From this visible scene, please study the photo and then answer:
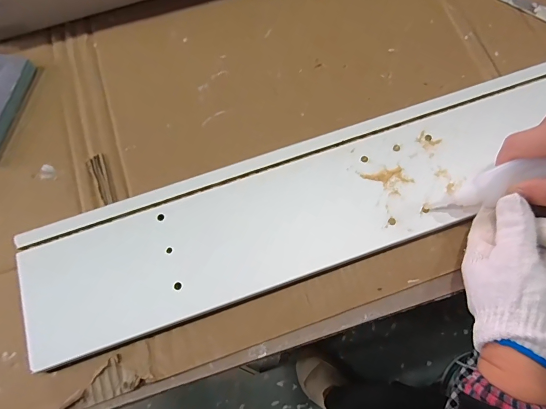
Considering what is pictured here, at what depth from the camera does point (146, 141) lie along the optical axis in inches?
14.74

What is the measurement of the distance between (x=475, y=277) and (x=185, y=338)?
0.235 m

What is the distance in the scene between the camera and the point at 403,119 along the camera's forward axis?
330 millimetres

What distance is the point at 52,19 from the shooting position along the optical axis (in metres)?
0.442

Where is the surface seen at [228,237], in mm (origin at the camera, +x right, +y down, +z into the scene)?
(-36, 31, 320)

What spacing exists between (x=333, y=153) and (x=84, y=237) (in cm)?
22.9

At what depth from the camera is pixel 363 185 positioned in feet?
1.025

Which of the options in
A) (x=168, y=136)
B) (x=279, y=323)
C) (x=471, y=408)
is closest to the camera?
(x=471, y=408)

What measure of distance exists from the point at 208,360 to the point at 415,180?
0.766 feet

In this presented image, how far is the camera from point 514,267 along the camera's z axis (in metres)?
0.212

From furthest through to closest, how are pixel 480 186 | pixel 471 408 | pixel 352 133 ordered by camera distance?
pixel 352 133 > pixel 480 186 > pixel 471 408

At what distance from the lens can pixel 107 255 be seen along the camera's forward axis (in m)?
0.320

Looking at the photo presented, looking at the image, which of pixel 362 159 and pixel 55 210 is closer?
pixel 362 159

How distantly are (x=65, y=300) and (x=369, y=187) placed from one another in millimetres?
269

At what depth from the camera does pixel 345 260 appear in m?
0.294

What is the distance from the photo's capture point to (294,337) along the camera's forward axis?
0.955 feet

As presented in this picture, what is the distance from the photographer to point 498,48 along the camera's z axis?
1.176ft

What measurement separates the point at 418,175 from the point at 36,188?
1.174ft

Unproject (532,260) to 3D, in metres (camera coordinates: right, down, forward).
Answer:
(0.171, 0.037, 0.210)

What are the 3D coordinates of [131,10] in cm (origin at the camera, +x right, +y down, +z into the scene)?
(-15.2, -21.3, 44.1)

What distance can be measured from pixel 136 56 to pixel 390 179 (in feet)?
0.983

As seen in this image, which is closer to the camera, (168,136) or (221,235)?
(221,235)
